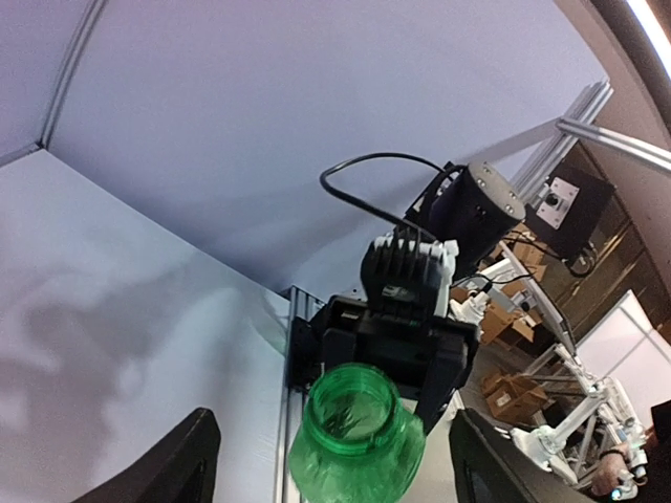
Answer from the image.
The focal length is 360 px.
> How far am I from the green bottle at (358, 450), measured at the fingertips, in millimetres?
10 millimetres
